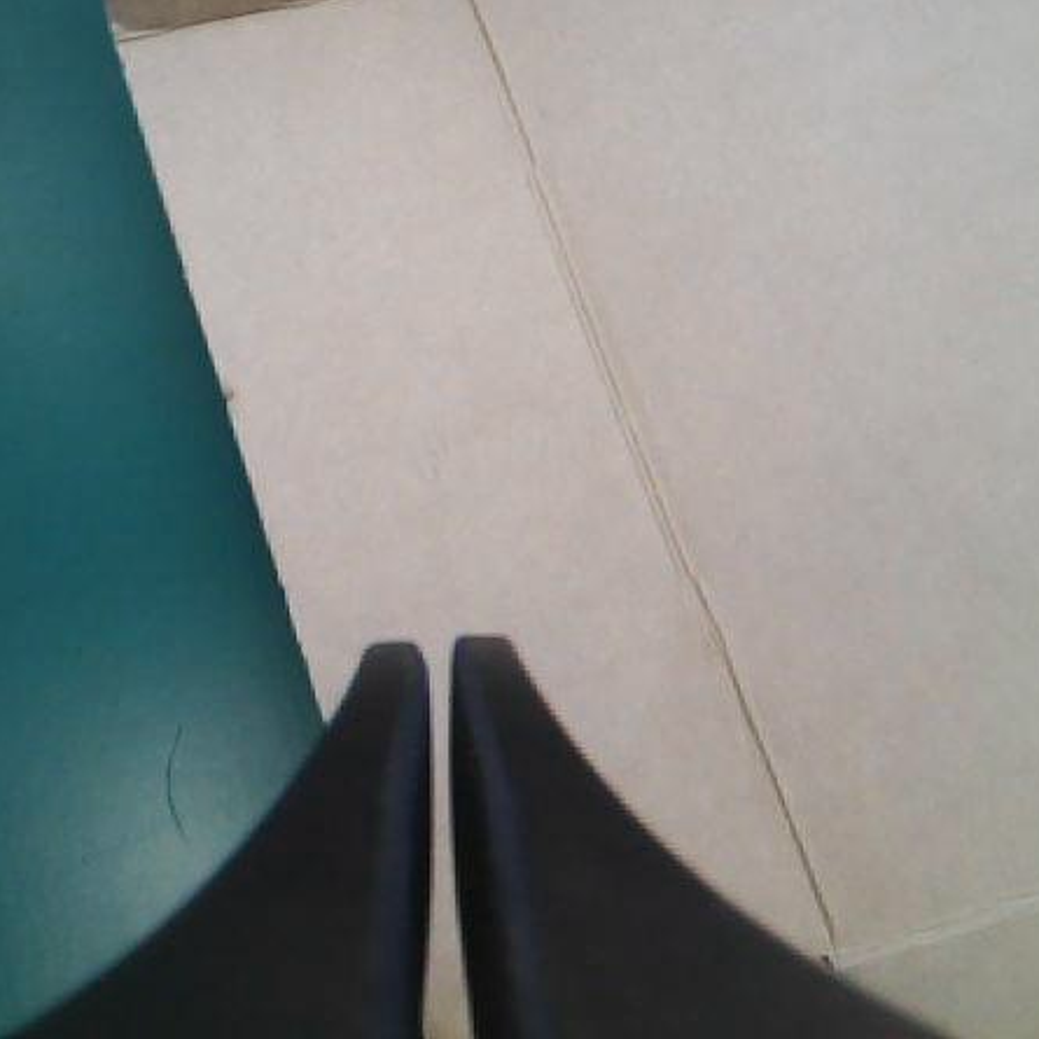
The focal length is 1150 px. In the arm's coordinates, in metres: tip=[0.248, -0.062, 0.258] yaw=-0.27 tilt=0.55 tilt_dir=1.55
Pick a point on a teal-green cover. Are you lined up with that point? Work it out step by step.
Teal-green cover: at (3, 699)
Going straight down, the gripper lands at: (547, 658)
Error right in the picture ≈ -0.154 m
Error up in the picture ≈ -0.007 m
Picture right, in the arm's axes = (cos(yaw), sin(yaw)) = (cos(-0.27), sin(-0.27)) = (0.964, -0.267)
Picture up, in the arm's axes = (-sin(yaw), cos(yaw)) = (0.267, 0.964)
Move = error right · picture right + error up · picture up = -0.154 · (0.964, -0.267) + (-0.007) · (0.267, 0.964) = (-0.150, 0.034) m
New position = tip + move = (0.248, -0.062) + (-0.150, 0.034) = (0.098, -0.028) m
Distance to move = √((-0.150)² + 0.034²) = 0.154 m
Lined up (within 0.02 m)? 0.154 ≥ 0.02, so no
